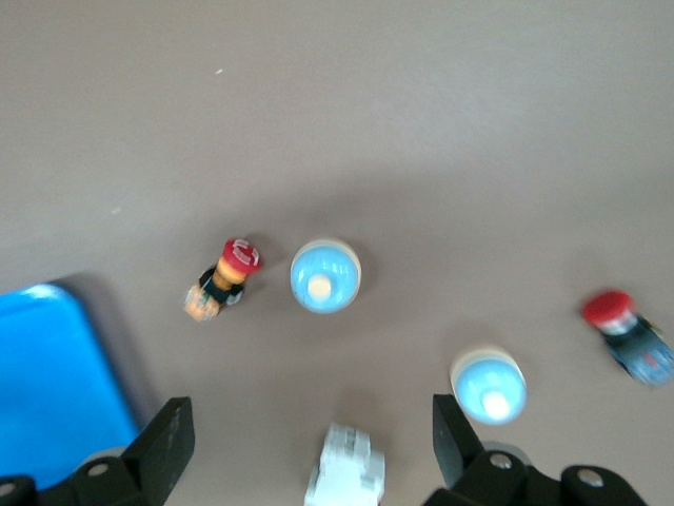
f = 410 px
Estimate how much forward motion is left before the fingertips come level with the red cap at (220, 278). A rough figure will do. ~21 centimetres
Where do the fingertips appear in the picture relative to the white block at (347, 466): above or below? above
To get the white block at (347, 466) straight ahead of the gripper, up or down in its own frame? down
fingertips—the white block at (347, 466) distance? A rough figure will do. ~27 centimetres
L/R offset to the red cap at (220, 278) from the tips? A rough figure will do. left by 9 centimetres
